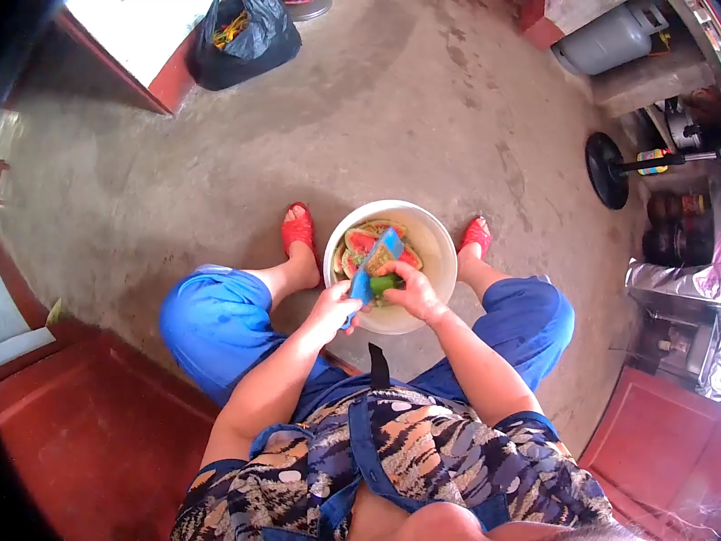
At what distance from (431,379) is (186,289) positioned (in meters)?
0.439

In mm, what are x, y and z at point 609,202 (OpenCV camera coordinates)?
(1179, -337, 891)

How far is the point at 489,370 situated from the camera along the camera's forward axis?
34.2cm

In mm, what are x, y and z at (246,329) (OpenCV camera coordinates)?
(-173, 88, 385)

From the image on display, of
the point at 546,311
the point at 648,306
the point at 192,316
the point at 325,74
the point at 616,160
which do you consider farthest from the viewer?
the point at 648,306

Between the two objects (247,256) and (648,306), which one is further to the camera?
(648,306)

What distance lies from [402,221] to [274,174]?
1.254ft

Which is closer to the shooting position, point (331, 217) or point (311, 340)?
point (311, 340)

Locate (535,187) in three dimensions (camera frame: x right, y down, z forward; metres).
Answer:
(0.629, -0.308, 0.831)

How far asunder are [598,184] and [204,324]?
1491 mm

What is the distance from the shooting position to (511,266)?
84.5 cm

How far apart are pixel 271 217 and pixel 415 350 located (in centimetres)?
57.9

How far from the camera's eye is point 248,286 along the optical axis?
0.454 metres

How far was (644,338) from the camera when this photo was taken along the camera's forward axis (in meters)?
0.982

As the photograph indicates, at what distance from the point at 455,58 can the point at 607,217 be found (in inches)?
39.11

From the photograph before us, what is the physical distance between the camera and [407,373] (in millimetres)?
819

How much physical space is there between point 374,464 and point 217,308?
0.965 feet

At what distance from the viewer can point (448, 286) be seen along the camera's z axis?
0.563 metres

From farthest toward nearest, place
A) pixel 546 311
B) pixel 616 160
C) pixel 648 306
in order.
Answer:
1. pixel 648 306
2. pixel 616 160
3. pixel 546 311

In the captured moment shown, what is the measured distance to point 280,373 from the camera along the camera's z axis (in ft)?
1.171

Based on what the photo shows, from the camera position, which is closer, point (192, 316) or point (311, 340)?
point (192, 316)

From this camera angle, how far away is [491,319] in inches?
18.44

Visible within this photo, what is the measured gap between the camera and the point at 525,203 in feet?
2.725
